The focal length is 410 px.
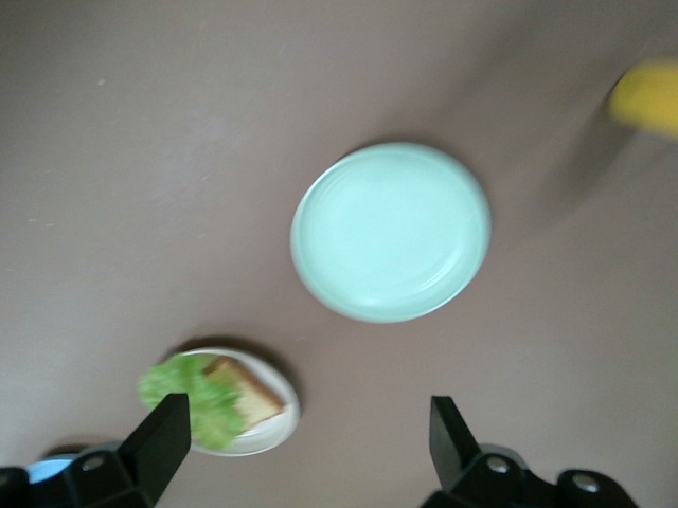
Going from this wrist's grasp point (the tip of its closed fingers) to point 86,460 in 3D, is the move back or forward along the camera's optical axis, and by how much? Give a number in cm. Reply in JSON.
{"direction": "back", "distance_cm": 6.0}

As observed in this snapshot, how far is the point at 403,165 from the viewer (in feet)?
1.324

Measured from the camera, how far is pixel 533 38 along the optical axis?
35.5 cm

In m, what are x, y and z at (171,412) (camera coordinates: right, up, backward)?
(-0.056, -0.051, -0.133)

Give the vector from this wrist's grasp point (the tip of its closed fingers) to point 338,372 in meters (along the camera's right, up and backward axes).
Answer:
(0.007, -0.095, -0.382)

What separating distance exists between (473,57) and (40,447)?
822 millimetres

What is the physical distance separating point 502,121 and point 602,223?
161 millimetres

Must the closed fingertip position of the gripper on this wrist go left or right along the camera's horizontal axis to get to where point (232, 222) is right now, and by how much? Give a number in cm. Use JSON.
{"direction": "left", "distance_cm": 10.9}

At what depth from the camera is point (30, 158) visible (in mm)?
429

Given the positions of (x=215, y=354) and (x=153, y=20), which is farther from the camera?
(x=215, y=354)

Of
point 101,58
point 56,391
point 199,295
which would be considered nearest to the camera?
point 101,58

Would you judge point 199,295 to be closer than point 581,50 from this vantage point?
No

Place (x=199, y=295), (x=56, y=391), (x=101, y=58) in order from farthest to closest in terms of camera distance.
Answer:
(x=56, y=391) > (x=199, y=295) > (x=101, y=58)

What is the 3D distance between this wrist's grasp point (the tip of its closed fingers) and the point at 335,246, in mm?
296

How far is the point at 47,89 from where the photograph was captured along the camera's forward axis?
15.59 inches

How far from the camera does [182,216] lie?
451 millimetres

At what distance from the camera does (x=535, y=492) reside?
10.0 centimetres

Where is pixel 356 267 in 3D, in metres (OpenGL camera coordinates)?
(0.017, -0.013, -0.463)

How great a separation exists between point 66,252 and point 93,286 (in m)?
0.051

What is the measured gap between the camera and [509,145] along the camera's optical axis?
399mm

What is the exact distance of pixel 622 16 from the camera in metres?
0.344

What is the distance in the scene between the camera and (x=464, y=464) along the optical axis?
0.368ft

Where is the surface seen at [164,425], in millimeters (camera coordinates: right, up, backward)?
(-55, -53, -128)

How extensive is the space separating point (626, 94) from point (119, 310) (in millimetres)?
594

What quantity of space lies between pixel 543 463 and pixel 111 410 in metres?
0.651

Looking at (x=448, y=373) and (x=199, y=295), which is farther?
(x=448, y=373)

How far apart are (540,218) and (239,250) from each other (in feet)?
1.084
